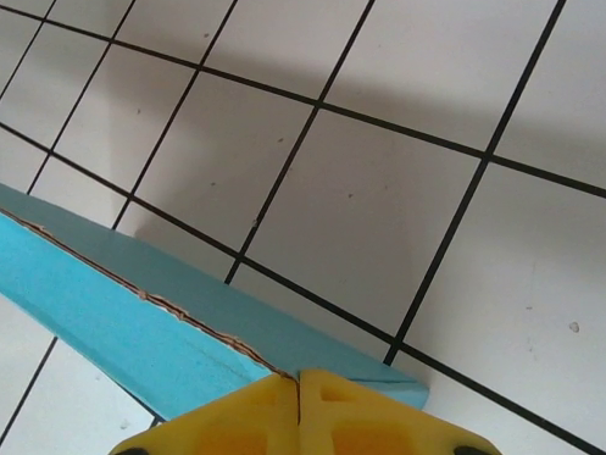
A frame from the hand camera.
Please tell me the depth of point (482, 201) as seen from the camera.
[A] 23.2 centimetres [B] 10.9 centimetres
[A]
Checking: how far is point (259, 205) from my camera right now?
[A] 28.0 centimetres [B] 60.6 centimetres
[A]
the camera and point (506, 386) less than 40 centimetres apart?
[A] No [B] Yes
[B]
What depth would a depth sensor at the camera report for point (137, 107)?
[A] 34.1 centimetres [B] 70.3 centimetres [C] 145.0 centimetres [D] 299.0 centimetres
[A]
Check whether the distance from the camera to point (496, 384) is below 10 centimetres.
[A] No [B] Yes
[A]
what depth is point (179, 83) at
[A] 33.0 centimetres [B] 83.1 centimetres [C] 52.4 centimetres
[A]
